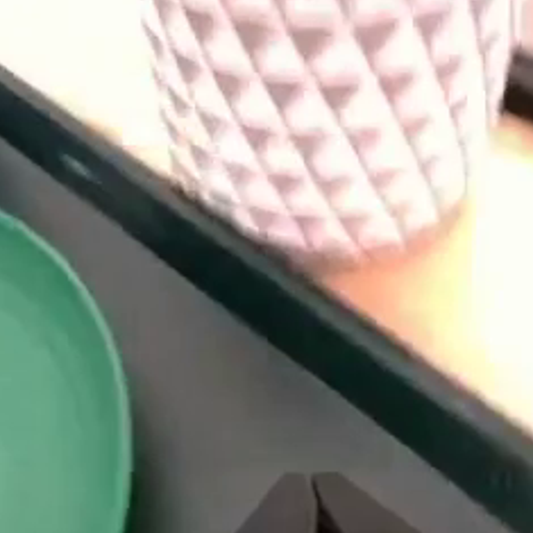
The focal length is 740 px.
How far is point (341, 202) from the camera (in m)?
0.244
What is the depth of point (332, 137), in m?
0.222
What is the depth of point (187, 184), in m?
0.272
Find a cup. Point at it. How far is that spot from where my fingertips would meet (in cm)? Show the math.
Where the fingertips would meet: at (306, 499), depth: about 10.9 cm
Cup: at (330, 62), depth: about 20.2 cm
Ahead = object depth - fingertip depth = 20.2 - 10.9 = 9.3 cm
Right of the fingertips: about 1.6 cm
Down from the fingertips: about -10.5 cm
Straight-line distance = sqrt(ahead^2 + right^2 + down^2) = sqrt(9.3^2 + 1.6^2 + (-10.5)^2) = 14.1 cm
